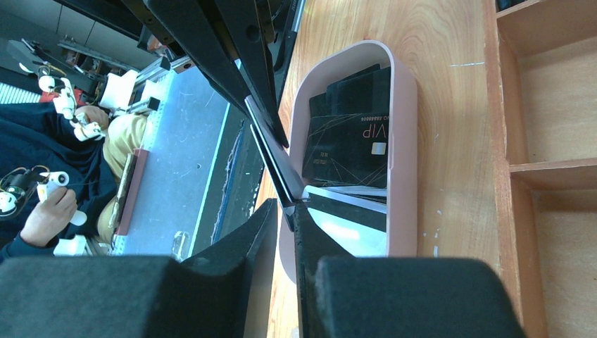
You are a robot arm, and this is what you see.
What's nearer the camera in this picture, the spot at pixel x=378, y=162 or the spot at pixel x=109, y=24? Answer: the spot at pixel x=378, y=162
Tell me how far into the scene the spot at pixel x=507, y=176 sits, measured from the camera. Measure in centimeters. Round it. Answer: roughly 13 cm
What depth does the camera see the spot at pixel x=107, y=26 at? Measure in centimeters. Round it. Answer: roughly 365 cm
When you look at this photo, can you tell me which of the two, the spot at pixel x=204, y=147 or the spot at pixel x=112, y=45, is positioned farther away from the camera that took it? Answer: the spot at pixel x=112, y=45
